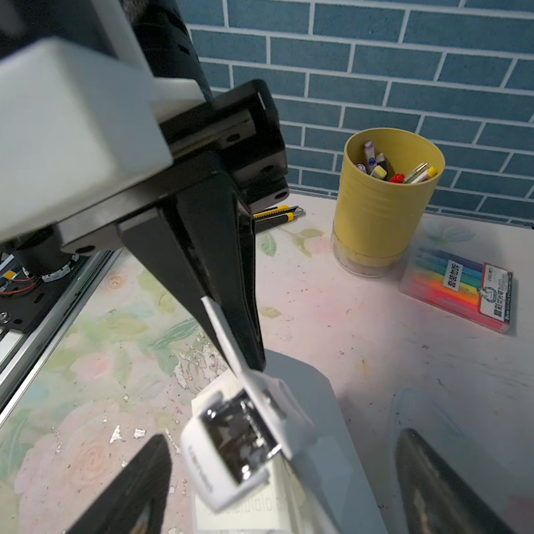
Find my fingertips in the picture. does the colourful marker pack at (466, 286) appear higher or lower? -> higher
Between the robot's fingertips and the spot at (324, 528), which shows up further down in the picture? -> the spot at (324, 528)
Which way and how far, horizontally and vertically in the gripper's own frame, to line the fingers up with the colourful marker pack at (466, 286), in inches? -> right: 10.7 in, then down: 5.4 in
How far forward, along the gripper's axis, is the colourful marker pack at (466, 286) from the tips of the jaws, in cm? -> 32.9 cm
